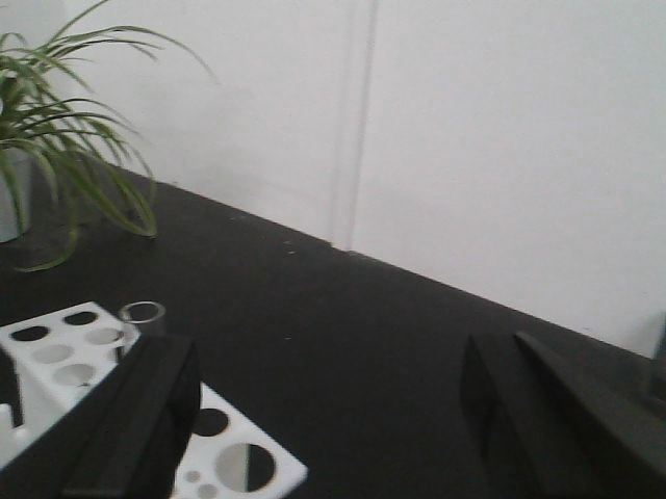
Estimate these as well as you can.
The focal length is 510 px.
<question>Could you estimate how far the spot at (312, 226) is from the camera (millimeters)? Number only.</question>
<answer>858</answer>
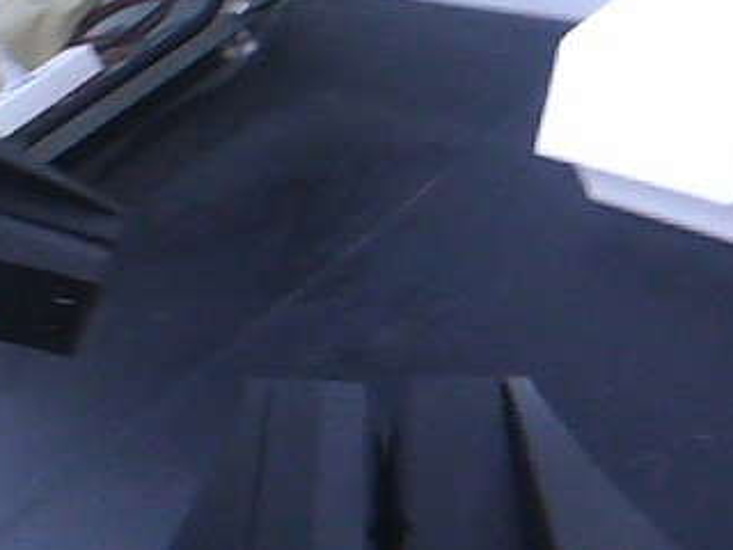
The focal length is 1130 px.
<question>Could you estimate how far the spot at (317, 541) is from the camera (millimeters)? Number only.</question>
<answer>88</answer>
